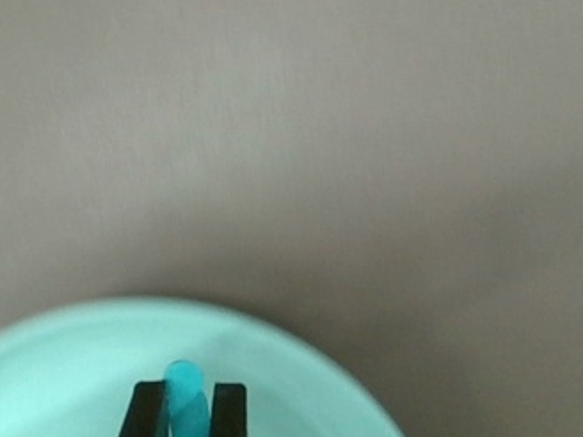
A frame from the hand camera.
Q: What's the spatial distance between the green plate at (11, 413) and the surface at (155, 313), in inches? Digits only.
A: 2.5
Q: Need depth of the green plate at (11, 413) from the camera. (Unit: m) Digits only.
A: 0.229
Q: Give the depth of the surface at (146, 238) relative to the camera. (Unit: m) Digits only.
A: 0.240
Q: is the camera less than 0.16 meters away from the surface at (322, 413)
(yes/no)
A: no
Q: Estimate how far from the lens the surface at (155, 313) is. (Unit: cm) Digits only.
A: 21.8
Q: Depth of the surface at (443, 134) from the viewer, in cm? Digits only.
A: 25.0
